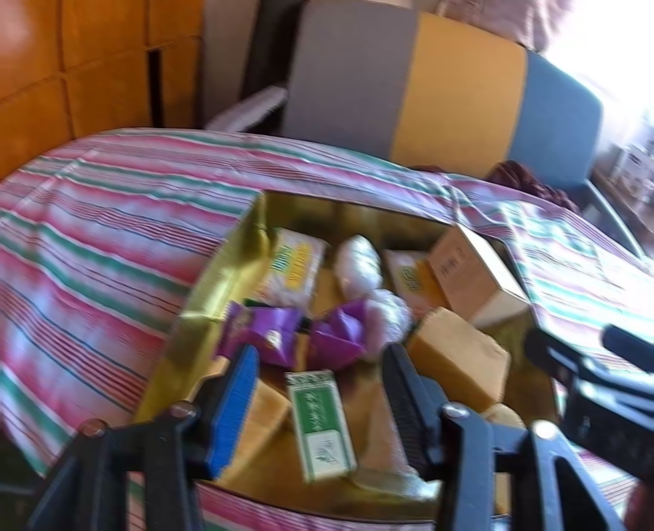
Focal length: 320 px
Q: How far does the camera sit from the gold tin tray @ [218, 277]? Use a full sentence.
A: The z-distance from the camera to the gold tin tray @ [218, 277] is 254 mm.
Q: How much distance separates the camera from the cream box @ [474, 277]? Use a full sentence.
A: The cream box @ [474, 277] has a depth from the camera of 245 mm.
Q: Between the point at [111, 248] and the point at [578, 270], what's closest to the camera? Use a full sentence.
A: In the comparison between the point at [111, 248] and the point at [578, 270], the closer to the camera is the point at [111, 248].
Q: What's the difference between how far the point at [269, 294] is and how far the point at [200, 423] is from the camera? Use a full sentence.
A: How much farther the point at [269, 294] is than the point at [200, 423] from the camera: 191 mm.
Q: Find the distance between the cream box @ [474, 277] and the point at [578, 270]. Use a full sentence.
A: A straight line from the cream box @ [474, 277] to the point at [578, 270] would be 335 mm long.
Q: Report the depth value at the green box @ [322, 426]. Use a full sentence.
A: The green box @ [322, 426] sits 174 mm from the camera.
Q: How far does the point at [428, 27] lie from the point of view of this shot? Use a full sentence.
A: The distance from the camera to the point at [428, 27] is 744 mm.
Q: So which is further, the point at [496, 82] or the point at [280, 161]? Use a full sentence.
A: Comparing the point at [280, 161] and the point at [496, 82], the more distant object is the point at [496, 82].
